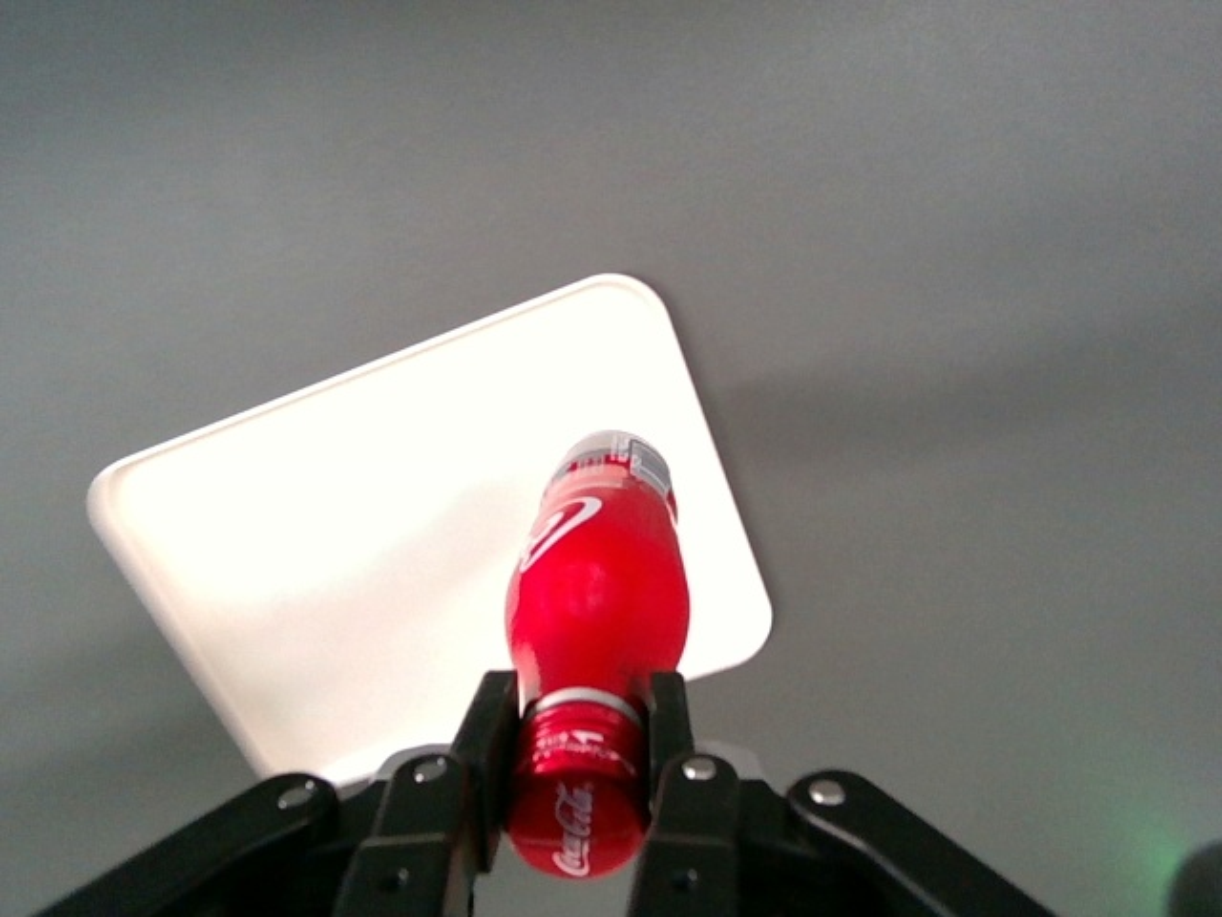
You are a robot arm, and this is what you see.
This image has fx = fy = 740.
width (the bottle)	39 mm
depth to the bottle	161 mm
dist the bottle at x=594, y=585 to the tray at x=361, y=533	325 mm
